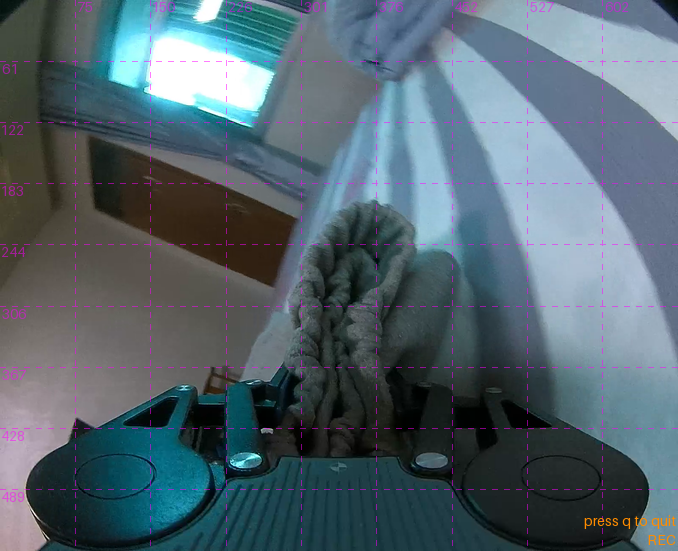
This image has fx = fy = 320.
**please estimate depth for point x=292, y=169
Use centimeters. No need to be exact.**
167 centimeters

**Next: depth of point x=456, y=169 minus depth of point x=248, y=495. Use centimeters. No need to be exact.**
25 centimeters

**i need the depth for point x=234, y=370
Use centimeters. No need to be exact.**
233 centimeters

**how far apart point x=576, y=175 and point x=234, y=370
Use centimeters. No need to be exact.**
250 centimeters

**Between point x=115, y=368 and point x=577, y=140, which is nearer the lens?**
point x=577, y=140

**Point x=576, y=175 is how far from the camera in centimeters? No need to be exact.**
14 centimeters

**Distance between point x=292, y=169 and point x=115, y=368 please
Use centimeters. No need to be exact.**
194 centimeters

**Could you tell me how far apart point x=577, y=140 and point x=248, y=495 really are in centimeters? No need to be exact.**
24 centimeters

